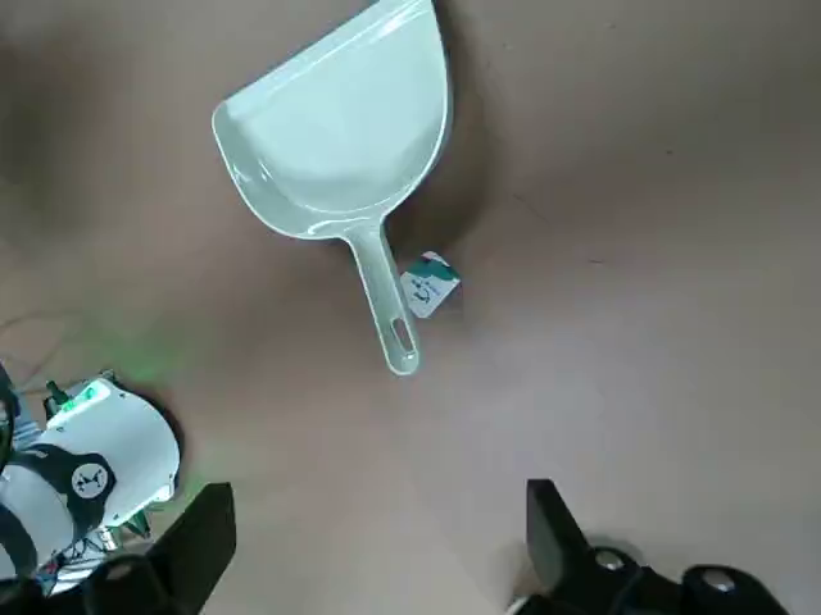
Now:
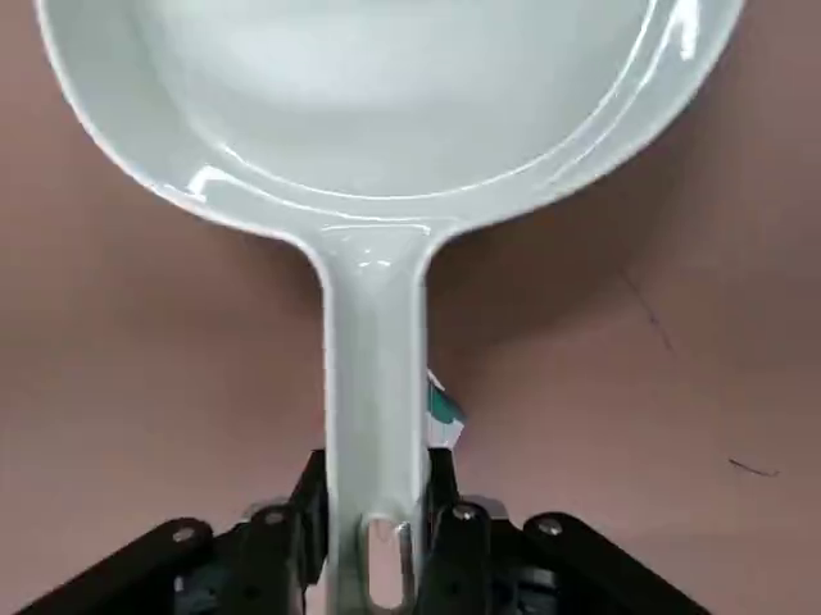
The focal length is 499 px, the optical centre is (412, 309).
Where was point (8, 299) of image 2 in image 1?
[262, 282]
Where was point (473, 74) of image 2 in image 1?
[411, 125]
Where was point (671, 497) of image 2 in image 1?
[566, 285]
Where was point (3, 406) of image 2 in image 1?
[273, 329]
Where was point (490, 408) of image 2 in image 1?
[470, 267]
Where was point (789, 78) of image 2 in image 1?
[547, 75]
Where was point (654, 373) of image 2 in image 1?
[537, 228]
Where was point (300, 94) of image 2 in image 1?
[346, 158]
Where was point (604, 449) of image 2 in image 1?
[527, 271]
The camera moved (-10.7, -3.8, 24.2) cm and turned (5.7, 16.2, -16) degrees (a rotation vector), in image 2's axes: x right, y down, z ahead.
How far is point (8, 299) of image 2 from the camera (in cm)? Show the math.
Match in image 1: (262, 282)
Lens distortion: small
Corrected for the turn = (262, 282) rotated by (-5.7, -16.2, 16) degrees = (101, 264)
Disparity in x = 101 - 8 = 93 px
Pixels from centre = 101 - 412 = -311 px
Depth = (focal length * move right - pixels from centre * move ahead) / disparity = (499 * (-10.7) - (-311) * 24.2) / 93 = (-5339.3 - (-7526.2)) / 93 = 2186.9 / 93 = 23.5 cm
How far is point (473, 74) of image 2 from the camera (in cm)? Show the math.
Match in image 1: (411, 125)
Lens distortion: small
Corrected for the turn = (411, 125) rotated by (-5.7, -16.2, 16) degrees = (315, 162)
Disparity in x = 315 - 473 = -158 px
Pixels from centre = 315 - 412 = -97 px
Depth = (focal length * move right - pixels from centre * move ahead) / disparity = (499 * (-10.7) - (-97) * 24.2) / (-158) = (-5339.3 - (-2347.4)) / (-158) = -2991.9 / (-158) = 18.9 cm
